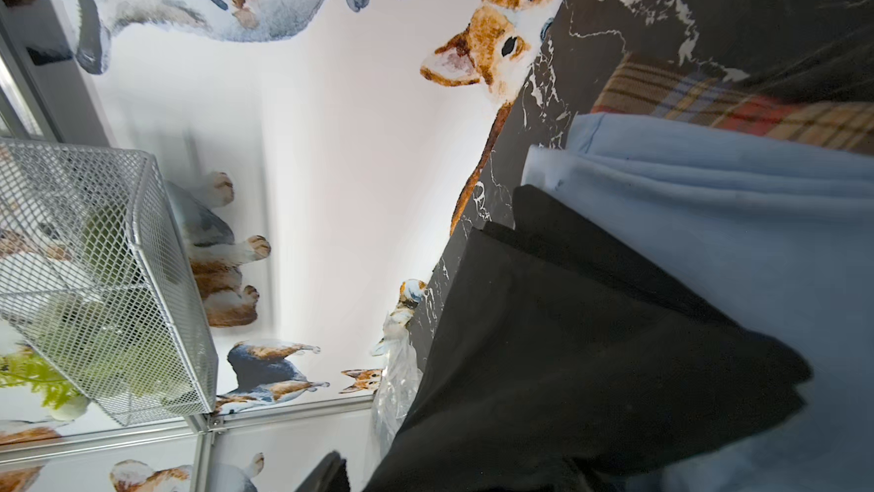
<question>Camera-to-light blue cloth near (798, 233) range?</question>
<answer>9.4 centimetres</answer>
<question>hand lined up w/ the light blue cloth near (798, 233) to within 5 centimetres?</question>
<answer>no</answer>
